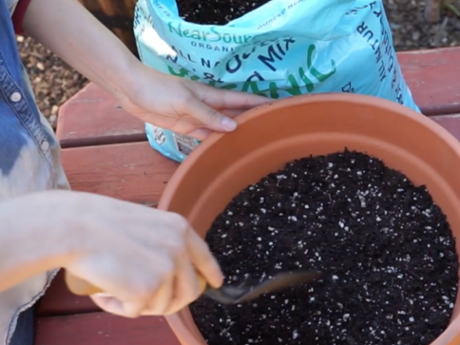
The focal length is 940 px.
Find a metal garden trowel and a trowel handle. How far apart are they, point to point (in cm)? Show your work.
Metal garden trowel: pixel (224, 291), depth ≈ 112.4 cm
Trowel handle: pixel (94, 290), depth ≈ 86.8 cm
Difference across the image ≈ 10.6 cm
Depth difference = 112.4 - 86.8 = 25.6 cm
Total distance = √(difference across the image² + depth difference²) = √(10.6² + 25.6²) = 27.7 cm
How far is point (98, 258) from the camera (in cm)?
81.8
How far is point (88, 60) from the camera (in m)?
1.20
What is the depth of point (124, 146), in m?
1.46
